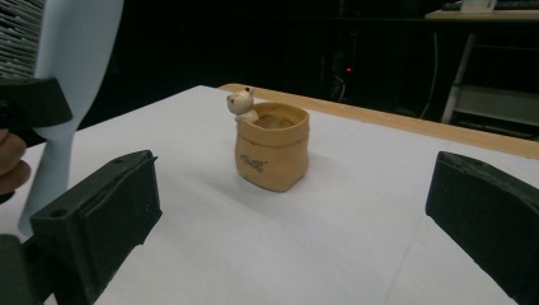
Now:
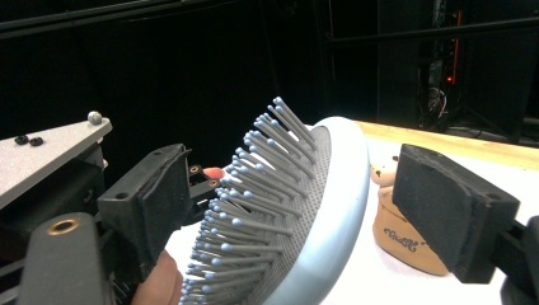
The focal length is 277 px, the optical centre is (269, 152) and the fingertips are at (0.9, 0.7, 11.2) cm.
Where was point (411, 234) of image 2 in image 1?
[258, 155]
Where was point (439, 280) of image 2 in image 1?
[280, 195]
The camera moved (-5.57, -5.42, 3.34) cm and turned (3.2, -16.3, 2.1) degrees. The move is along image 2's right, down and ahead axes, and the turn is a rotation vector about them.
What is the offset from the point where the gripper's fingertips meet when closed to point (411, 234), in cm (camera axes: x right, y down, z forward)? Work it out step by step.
In image 1: (258, 155)
Lens distortion: small
With the camera's turn undone = (258, 155) rotated by (-3.2, 16.3, -2.1) degrees = (339, 170)
Parallax in x = 339 - 411 = -72 px
Pixels from centre = 339 - 269 = 70 px
Depth = (focal length * move right - pixels from centre * move ahead) / parallax = (277 * (-5.57) - 70 * 3.34) / (-72) = (-1542.89 - 233.8) / (-72) = -1776.69 / (-72) = 24.7 cm
Right of the camera = (x - centre x) * depth / focal length = (411 - 269) * 24.7 / 277 = 12.7 cm
Down from the camera = (y - centre y) * depth / focal length = (234 - 152) * 24.7 / 277 = 7.3 cm
From the fingertips = (right, down, depth) - fingertips = (12.7, 7.3, 24.7) - (0.9, 0.7, 11.2) = (11.8, 6.6, 13.5) cm
Between the fingers? no
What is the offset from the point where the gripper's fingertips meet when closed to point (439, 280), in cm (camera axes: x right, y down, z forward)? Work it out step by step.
In image 1: (280, 195)
Lens distortion: small
With the camera's turn undone = (280, 195) rotated by (-3.2, 16.3, -2.1) degrees = (365, 212)
Parallax in x = 365 - 439 = -74 px
Pixels from centre = 365 - 269 = 96 px
Depth = (focal length * move right - pixels from centre * move ahead) / parallax = (277 * (-5.57) - 96 * 3.34) / (-74) = (-1542.89 - 320.64) / (-74) = -1863.53 / (-74) = 25.2 cm
Right of the camera ~ 15.7 cm
Down from the camera ~ 11.7 cm
From the fingertips = (right, down, depth) - fingertips = (15.7, 11.7, 25.2) - (0.9, 0.7, 11.2) = (14.8, 11.0, 14.0) cm
Between the fingers? no
